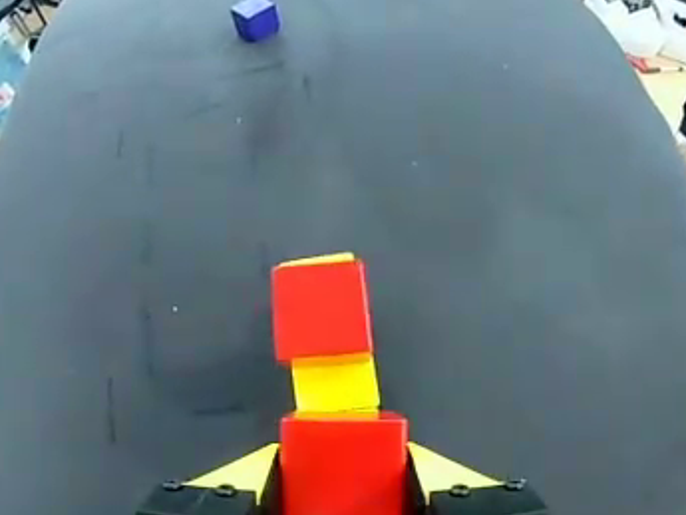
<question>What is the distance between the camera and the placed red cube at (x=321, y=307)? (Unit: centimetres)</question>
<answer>13</answer>
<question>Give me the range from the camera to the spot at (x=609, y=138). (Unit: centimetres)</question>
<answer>30</answer>
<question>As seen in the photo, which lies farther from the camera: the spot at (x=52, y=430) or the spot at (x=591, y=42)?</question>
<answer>spot at (x=591, y=42)</answer>
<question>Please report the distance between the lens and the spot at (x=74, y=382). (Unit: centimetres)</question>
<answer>24</answer>
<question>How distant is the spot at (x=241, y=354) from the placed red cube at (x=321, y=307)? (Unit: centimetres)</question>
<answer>13</answer>
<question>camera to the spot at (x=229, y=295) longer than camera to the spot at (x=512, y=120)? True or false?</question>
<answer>False.</answer>
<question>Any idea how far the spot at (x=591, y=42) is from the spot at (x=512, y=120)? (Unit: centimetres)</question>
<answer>18</answer>
